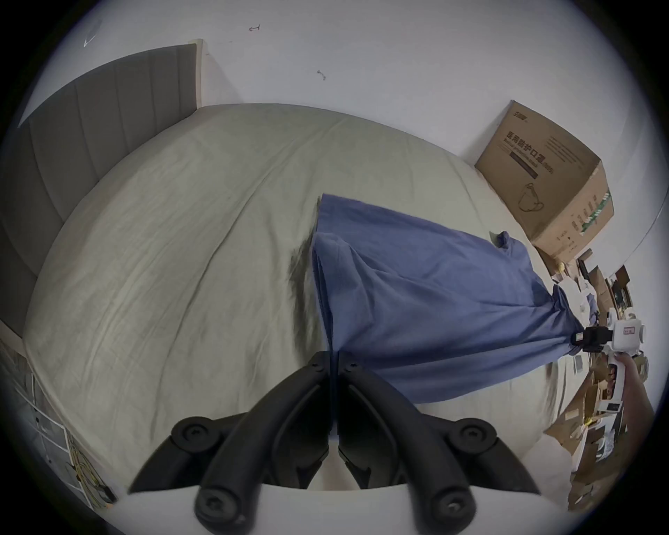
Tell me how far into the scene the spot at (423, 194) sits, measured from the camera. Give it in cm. 40.2 cm from the camera.
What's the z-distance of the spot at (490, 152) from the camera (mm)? Its depth is about 731 mm.
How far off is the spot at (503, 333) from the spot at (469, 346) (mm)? Approximately 91 mm.
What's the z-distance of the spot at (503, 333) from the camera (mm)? Estimated at 220 mm.
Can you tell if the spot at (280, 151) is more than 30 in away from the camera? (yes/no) no
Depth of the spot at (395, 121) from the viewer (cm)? Somewhere near 74.4 cm.
